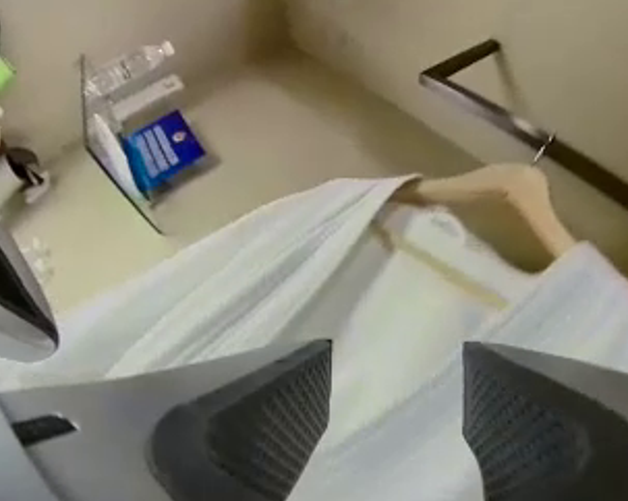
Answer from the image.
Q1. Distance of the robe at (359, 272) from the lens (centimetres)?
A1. 31.3 cm.

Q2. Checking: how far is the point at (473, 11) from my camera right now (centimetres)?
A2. 40.6 cm.

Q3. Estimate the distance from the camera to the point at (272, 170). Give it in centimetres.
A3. 71.6 cm.

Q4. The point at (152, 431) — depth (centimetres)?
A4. 6.0 cm.

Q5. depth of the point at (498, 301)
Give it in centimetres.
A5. 22.1 cm.

